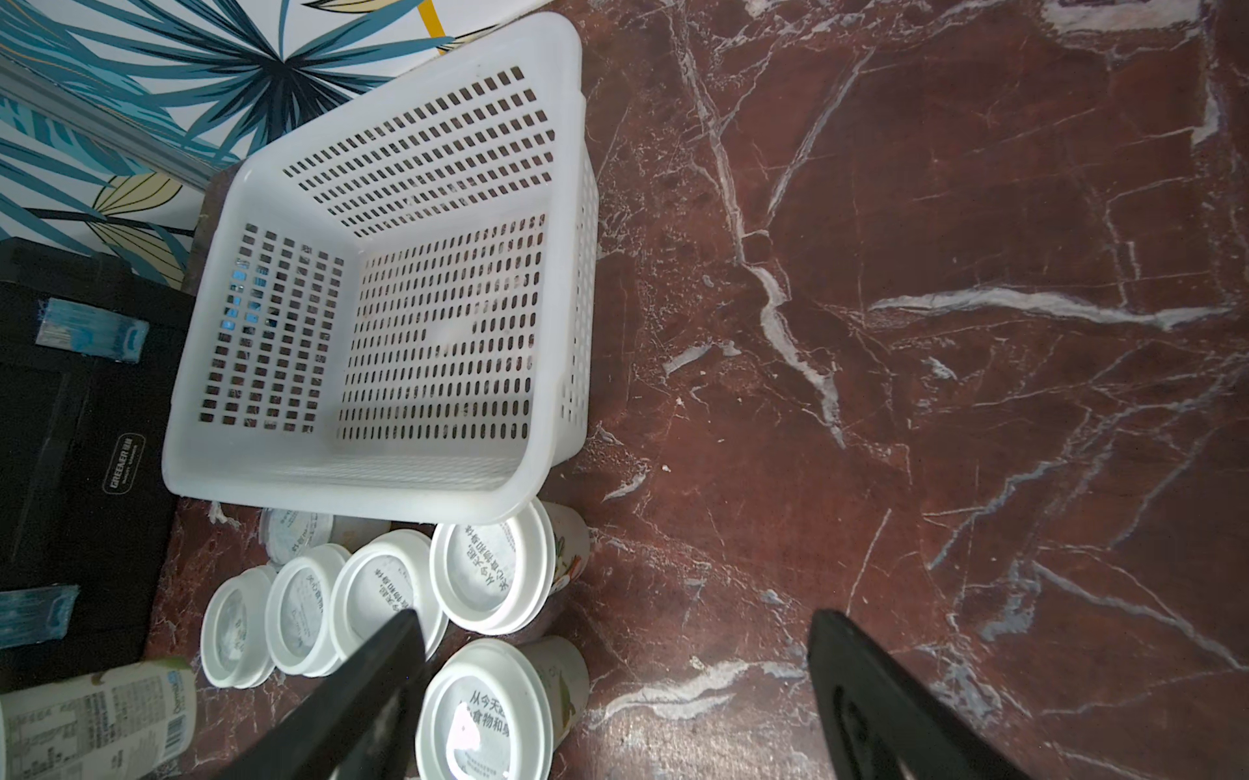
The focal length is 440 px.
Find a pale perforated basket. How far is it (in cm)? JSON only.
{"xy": [384, 372], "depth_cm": 39.4}
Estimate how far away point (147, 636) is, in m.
0.479
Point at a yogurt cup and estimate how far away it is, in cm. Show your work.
Position in the image: (496, 567)
Edges: (433, 590), (588, 547)
Size in pixels = √((588 - 433)² + (590 - 547)²) = 161 px
Real size ≈ 8.9 cm
Depth = focal length × real size / size in pixels = 440 × 8.9 / 161 = 24.3 cm
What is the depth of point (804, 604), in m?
0.228
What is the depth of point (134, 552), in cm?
47.2
